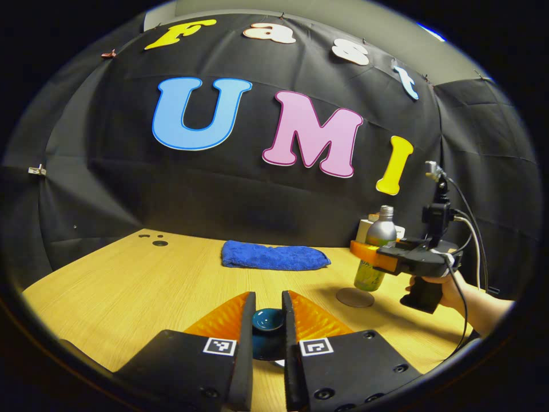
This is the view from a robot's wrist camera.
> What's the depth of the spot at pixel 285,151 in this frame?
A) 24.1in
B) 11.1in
A
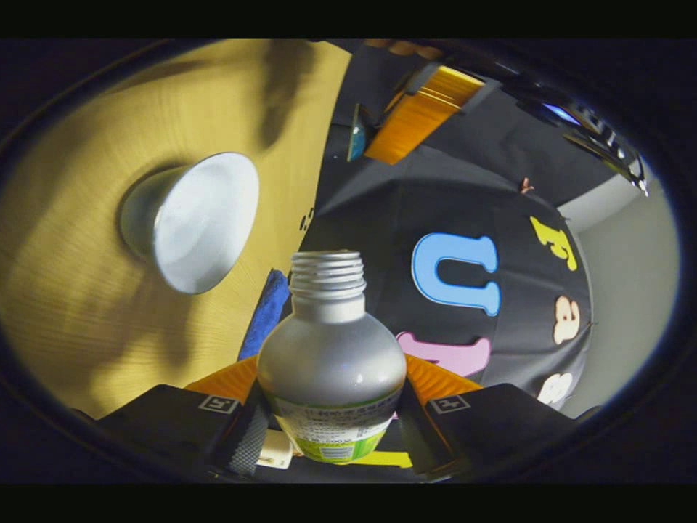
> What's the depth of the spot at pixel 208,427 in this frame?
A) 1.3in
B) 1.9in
B
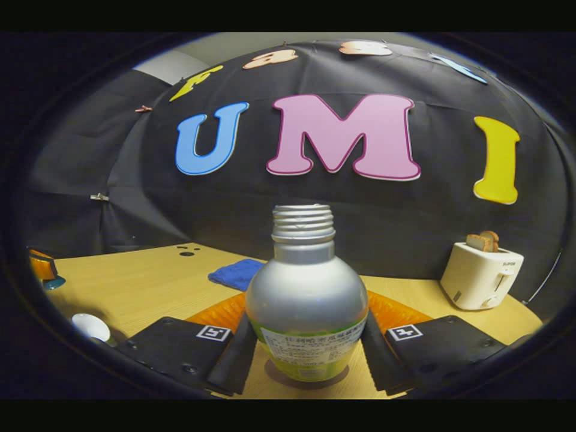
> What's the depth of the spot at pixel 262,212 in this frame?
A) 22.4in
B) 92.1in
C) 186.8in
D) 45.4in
A
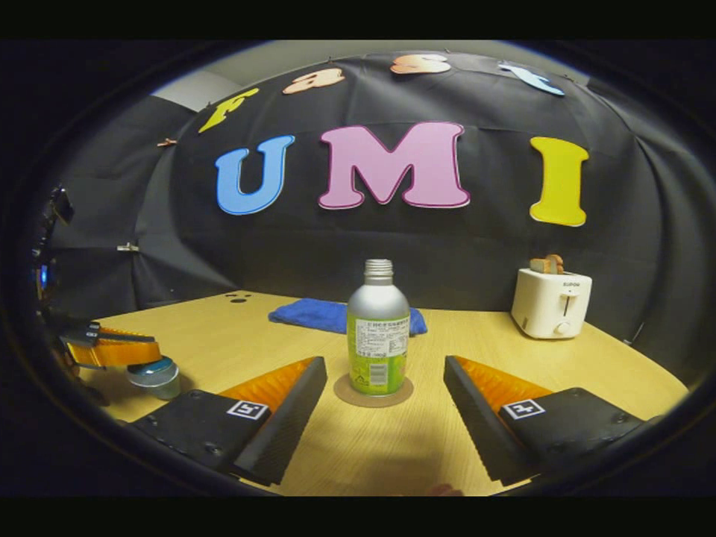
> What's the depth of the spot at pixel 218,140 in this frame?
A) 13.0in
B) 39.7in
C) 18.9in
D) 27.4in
D
